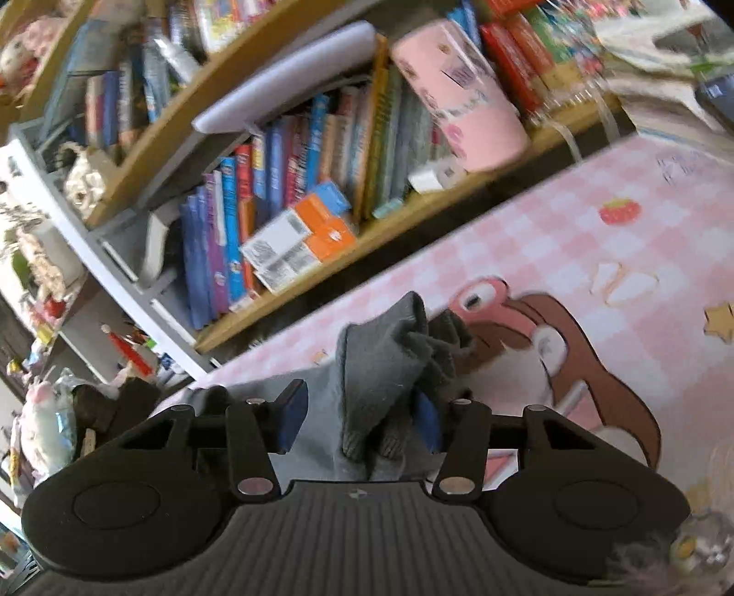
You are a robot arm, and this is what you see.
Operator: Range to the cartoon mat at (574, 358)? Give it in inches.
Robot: Approximately 6.0 inches.
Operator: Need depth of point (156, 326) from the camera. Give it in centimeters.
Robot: Approximately 48.0 centimeters.
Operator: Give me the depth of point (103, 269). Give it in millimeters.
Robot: Approximately 431 millimeters.
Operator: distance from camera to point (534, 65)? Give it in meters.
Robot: Approximately 0.342 meters.
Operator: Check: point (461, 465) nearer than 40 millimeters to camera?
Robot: No.
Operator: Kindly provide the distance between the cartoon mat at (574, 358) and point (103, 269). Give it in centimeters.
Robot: Approximately 58.9 centimeters.
